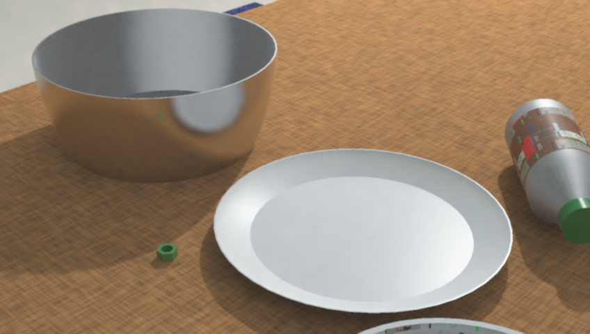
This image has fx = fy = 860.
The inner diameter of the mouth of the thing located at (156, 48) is 8.0 inches.
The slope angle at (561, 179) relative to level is 42°.
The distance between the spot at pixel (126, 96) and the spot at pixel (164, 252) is 10.7 inches.
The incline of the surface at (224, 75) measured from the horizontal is 73°.
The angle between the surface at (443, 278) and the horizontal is 0°.
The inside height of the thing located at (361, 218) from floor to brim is 0.5 inches.
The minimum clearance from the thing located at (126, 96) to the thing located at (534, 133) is 7.8 inches.
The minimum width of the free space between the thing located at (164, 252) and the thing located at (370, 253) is 1.1 inches.
